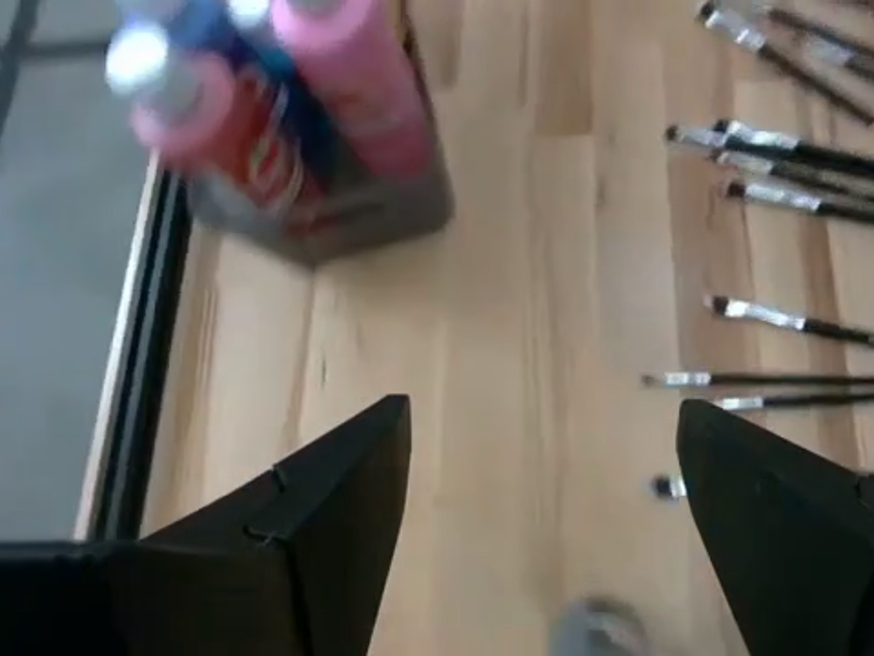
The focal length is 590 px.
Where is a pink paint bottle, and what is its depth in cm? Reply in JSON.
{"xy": [334, 33], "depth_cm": 25.2}
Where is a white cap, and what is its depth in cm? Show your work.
Pixel: (152, 79)
Edge pixels: (122, 95), (177, 53)
Size in the image = √((177 − 122)² + (95 − 53)²) = 69 px
Actual size ≈ 2.8 cm
Depth = focal length × actual size / size in the image = 590 × 2.8 / 69 = 23.9 cm
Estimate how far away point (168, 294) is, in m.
0.39
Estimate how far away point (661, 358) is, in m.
0.33
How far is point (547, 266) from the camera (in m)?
0.36
